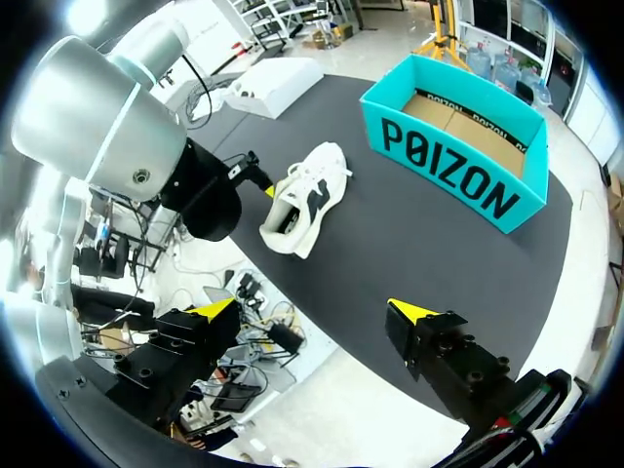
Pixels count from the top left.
For the shoe located at (307, 195) versus the teal shoebox located at (458, 146), the deeper object is the shoe.
